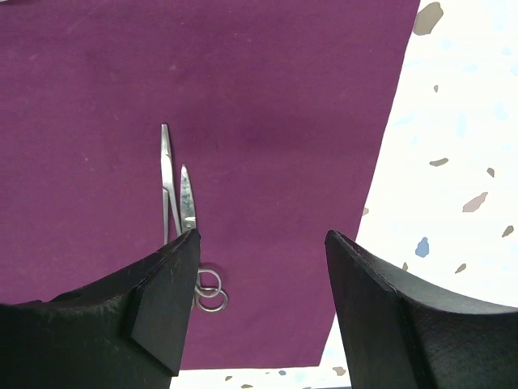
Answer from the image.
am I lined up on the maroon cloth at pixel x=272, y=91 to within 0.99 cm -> No.
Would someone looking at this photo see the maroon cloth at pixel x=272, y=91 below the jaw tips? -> No.
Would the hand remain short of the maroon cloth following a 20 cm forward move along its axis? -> No.
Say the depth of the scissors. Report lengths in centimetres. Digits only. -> 22.9
